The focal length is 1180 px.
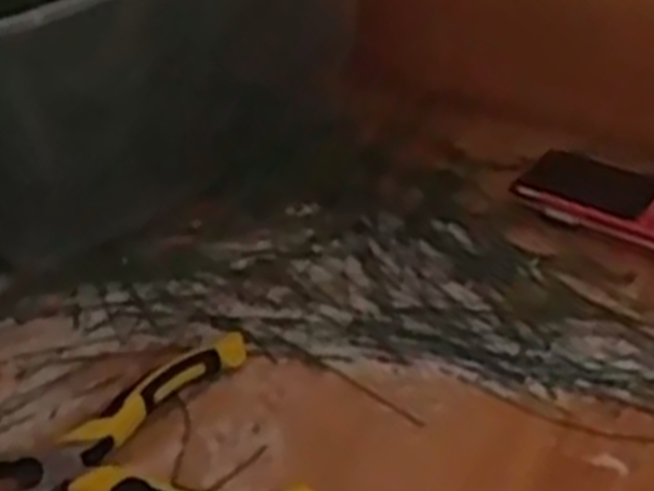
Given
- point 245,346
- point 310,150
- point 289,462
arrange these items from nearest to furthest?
point 289,462 < point 245,346 < point 310,150

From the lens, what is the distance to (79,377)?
531mm

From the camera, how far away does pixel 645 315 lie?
1.865 ft

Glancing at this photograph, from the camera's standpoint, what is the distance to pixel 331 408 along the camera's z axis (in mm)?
511

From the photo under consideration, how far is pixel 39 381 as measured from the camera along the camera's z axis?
52.8 cm

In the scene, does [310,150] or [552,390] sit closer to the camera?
[552,390]

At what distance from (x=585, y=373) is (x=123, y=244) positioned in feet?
0.794

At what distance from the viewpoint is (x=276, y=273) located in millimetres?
596

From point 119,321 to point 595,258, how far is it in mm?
239

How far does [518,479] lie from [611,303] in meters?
0.131

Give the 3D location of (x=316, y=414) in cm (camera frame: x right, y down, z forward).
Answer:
(-0.5, 7.2, 50.8)

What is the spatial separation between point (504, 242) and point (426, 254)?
4.3cm

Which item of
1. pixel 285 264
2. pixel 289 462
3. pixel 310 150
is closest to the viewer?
pixel 289 462

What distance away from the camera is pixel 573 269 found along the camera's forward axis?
1.972 ft

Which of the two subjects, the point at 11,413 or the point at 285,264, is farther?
the point at 285,264

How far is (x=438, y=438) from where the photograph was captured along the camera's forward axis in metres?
0.496

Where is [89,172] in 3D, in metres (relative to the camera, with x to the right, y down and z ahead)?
(-0.117, -0.036, 0.574)

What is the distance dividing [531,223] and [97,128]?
0.231 m

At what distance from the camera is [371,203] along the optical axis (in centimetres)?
66.1

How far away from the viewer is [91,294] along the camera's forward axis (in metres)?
0.585

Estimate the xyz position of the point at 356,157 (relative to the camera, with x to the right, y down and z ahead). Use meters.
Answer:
(0.017, -0.051, 0.683)

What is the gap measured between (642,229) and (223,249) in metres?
0.213
